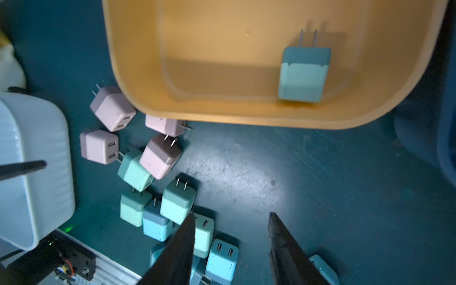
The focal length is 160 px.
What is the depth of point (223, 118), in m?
0.135
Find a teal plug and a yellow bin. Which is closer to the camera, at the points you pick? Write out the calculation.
Teal plug: pixel (304, 66), depth ≈ 14.6 cm
Yellow bin: pixel (195, 52), depth ≈ 19.3 cm
Compare the depths: 14.6 < 19.3
Closer to the camera: teal plug
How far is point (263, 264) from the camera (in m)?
0.239
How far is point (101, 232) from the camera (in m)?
0.322
